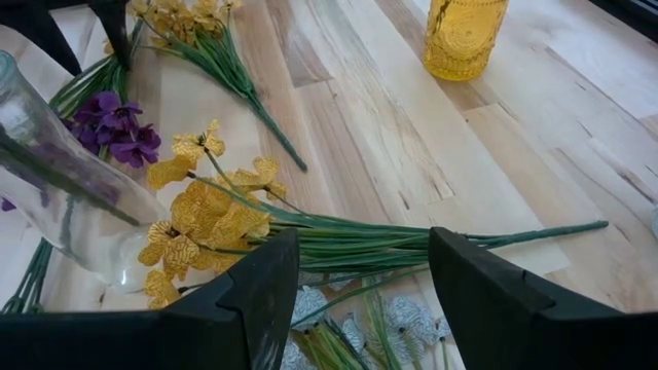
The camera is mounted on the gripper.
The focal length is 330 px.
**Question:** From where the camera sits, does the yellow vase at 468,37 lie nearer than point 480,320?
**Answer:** no

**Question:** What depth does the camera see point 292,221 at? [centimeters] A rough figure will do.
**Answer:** 20 cm

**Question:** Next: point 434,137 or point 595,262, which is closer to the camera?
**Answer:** point 595,262

